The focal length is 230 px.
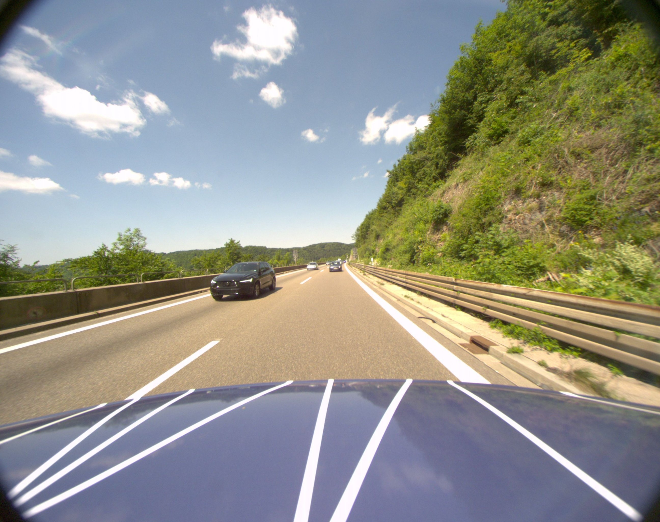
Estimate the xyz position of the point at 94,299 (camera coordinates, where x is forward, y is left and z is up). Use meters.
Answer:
(7.65, 7.81, -1.17)

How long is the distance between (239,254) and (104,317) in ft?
90.7

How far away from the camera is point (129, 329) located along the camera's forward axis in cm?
632

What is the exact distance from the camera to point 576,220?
19.1ft

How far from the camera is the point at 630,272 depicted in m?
4.33

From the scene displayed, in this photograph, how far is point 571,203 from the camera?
626cm

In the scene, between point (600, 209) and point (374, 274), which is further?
point (374, 274)

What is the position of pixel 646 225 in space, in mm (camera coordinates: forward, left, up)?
(4648, -6317, 759)

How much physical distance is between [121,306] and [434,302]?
11076 millimetres

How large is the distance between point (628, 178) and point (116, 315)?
48.4 ft

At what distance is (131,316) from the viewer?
25.7ft

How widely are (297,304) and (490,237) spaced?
7546 millimetres

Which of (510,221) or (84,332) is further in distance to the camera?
(510,221)

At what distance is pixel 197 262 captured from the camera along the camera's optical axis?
1253 inches

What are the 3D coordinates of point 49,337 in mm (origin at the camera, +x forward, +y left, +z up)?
(5745, 6985, -1818)

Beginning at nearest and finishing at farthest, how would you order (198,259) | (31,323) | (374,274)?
(31,323)
(374,274)
(198,259)

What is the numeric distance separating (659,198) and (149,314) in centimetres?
1406

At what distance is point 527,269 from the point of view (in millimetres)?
6111

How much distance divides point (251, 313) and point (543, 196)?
32.8 feet

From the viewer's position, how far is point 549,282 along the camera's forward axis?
18.4 ft

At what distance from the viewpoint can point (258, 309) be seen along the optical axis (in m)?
8.25

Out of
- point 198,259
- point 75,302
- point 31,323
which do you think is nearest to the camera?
point 31,323

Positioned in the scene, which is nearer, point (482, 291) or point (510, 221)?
point (482, 291)
